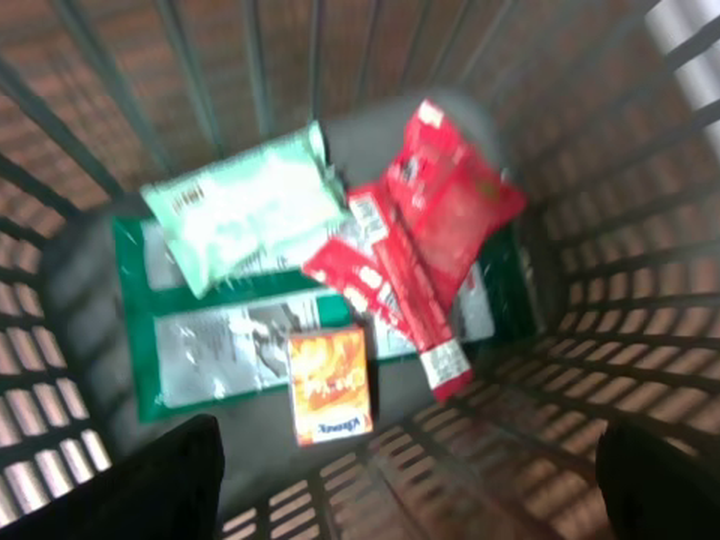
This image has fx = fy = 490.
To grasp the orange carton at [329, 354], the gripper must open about 5.1 cm.
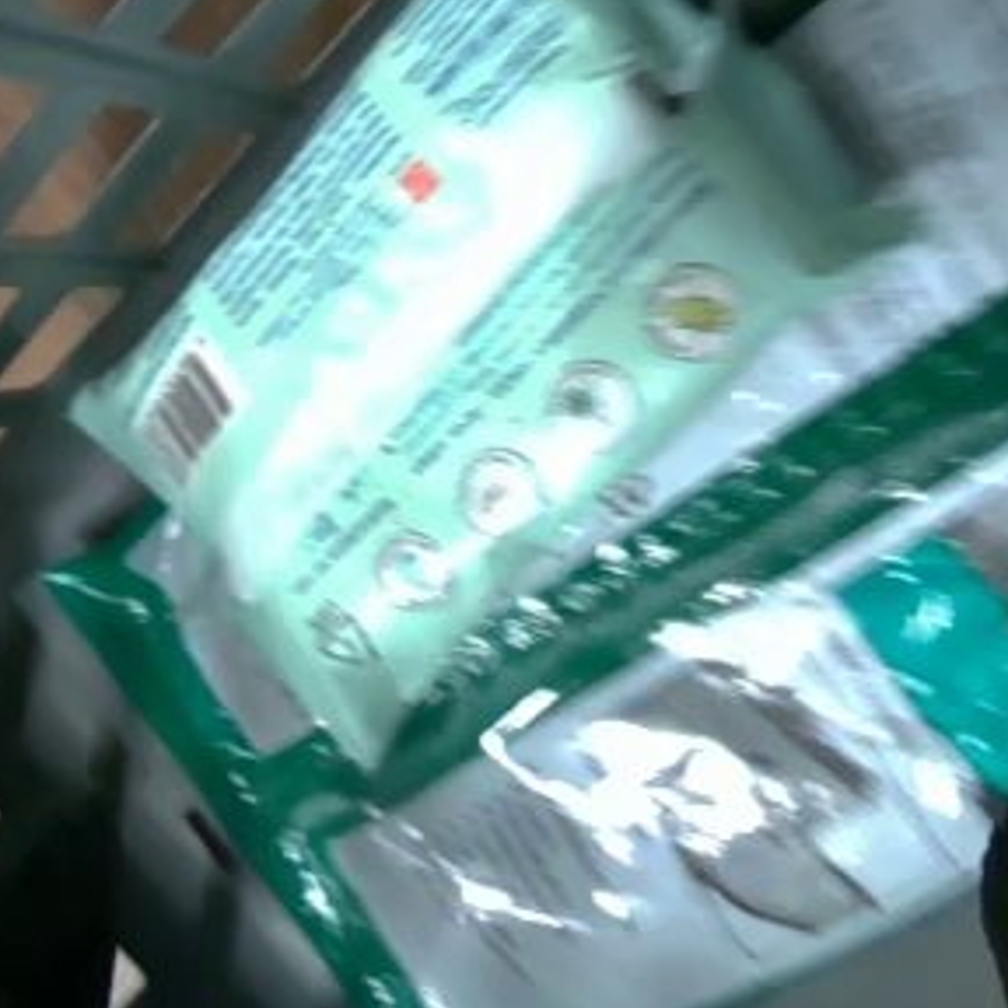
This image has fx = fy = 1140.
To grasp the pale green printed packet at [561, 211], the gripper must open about 7.1 cm.
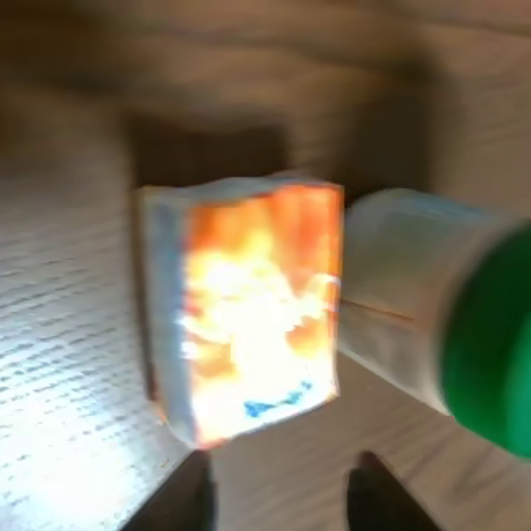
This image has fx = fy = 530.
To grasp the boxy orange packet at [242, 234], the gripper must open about 5.5 cm.
